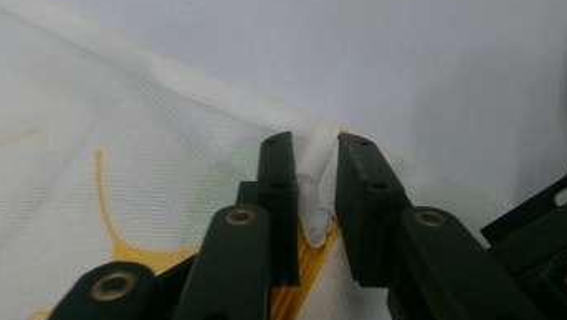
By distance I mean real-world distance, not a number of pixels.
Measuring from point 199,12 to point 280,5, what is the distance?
0.032m

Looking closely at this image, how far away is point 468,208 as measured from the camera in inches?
4.49

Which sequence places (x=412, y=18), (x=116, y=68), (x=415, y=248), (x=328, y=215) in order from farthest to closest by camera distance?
(x=412, y=18) → (x=116, y=68) → (x=328, y=215) → (x=415, y=248)

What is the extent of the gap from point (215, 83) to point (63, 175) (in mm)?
56

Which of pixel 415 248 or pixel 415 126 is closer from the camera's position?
pixel 415 248

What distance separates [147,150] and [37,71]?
0.050 metres

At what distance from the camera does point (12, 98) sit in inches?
4.66

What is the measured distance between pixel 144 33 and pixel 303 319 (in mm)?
112

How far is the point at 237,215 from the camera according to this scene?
6.9cm

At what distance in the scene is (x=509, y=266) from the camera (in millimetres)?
73

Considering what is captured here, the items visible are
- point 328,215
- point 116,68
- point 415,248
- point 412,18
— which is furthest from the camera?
point 412,18

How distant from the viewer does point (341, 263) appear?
10.1cm

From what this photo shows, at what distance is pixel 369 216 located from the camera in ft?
0.241

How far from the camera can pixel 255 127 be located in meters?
0.119

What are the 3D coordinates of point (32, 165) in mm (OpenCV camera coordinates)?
(-76, 2, 109)

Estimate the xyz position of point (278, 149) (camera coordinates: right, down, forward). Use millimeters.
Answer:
(-1, -3, 90)

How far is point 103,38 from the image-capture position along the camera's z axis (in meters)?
0.130

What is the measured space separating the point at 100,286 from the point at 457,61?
142mm

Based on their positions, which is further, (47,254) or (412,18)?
(412,18)

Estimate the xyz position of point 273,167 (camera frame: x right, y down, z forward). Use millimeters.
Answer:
(-2, 2, 81)

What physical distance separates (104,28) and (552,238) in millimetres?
148

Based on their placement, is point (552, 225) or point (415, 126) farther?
point (415, 126)

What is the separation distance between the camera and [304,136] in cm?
11.7
